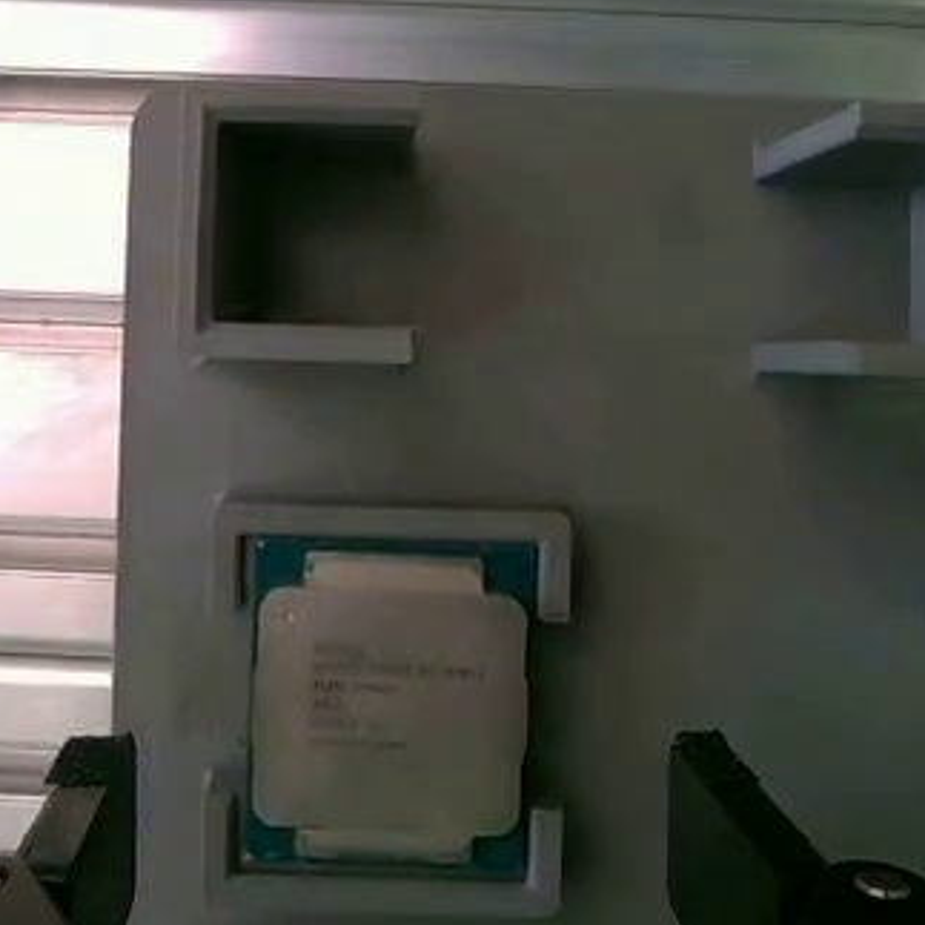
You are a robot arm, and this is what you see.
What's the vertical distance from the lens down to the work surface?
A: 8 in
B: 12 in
A
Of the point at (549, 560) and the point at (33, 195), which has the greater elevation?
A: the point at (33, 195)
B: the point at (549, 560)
B
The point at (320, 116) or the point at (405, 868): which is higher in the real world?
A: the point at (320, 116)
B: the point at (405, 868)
A
